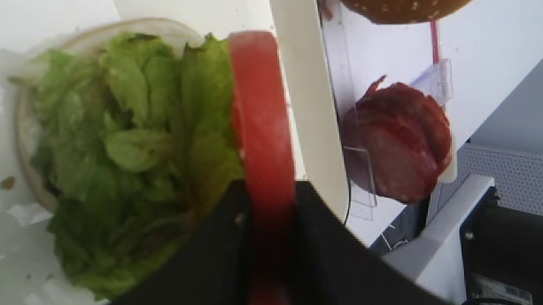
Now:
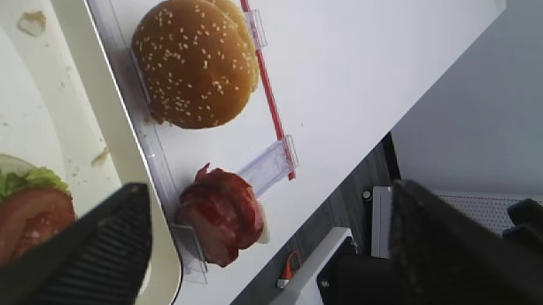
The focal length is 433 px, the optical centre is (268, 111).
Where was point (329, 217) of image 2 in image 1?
hidden
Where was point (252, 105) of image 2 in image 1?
hidden
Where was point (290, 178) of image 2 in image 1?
hidden
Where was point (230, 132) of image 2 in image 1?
[391, 45]
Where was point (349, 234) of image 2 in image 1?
[492, 184]
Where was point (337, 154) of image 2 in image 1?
[482, 91]
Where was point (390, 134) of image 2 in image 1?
hidden
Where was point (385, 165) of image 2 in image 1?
hidden
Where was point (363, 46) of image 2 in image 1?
out of view
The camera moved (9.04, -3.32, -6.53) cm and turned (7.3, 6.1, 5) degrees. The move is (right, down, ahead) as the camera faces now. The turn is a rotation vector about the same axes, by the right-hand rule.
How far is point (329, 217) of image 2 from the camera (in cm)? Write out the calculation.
Match in image 1: hidden, so can't triangulate
Depth: about 179.1 cm
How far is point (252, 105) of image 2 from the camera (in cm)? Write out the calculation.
Match in image 1: hidden, so can't triangulate
Depth: about 43.4 cm
